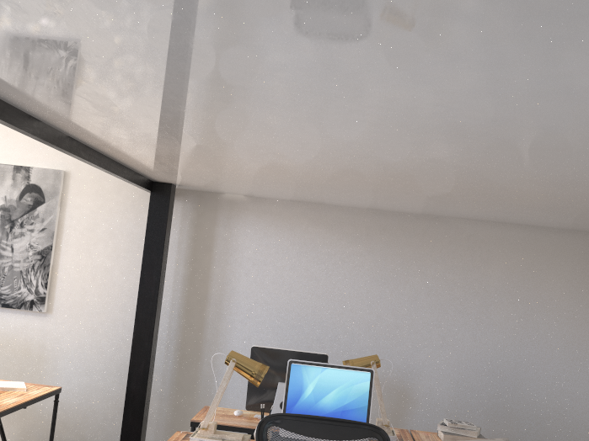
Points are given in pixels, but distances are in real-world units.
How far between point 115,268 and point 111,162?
1648 millimetres

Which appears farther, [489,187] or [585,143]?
[489,187]

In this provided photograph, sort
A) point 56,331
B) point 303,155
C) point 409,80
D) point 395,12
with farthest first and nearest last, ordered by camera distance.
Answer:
point 56,331, point 303,155, point 409,80, point 395,12

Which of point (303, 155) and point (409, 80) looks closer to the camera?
point (409, 80)

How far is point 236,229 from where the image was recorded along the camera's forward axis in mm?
6180

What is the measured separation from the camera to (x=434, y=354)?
237 inches

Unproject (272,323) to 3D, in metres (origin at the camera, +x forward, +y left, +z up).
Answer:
(6.11, 0.18, -0.84)

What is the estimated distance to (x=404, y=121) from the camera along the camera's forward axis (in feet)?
9.01

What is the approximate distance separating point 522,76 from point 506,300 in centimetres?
427

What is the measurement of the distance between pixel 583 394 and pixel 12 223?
4.86 metres

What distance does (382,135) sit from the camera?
3059mm

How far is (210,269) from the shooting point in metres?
6.17

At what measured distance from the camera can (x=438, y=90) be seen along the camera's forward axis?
227cm

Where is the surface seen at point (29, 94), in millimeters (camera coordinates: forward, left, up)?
(3037, 1065, 507)

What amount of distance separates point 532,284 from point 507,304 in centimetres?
26

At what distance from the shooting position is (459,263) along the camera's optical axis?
6062 mm

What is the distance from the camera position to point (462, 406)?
597cm

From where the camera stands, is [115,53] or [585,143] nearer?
[115,53]

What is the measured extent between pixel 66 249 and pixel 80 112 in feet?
10.4

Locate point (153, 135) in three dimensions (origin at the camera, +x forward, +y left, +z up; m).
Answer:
(3.71, 0.69, 0.42)

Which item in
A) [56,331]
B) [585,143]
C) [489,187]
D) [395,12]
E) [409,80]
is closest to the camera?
[395,12]

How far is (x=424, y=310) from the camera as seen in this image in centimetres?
605

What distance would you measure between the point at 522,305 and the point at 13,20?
4896mm
